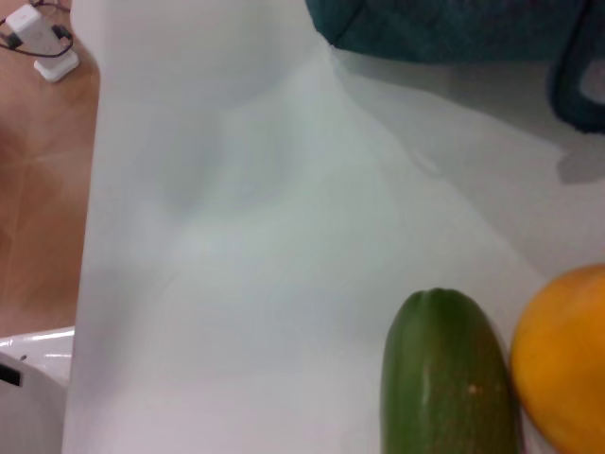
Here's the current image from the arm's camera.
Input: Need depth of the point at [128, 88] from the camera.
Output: From the look of it, the point at [128, 88] is 0.330 m from the camera.
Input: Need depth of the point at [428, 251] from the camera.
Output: From the look of it, the point at [428, 251] is 0.250 m from the camera.
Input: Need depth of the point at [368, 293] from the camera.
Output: From the look of it, the point at [368, 293] is 0.249 m from the camera.
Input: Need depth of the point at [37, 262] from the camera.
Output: From the look of it, the point at [37, 262] is 1.538 m from the camera.
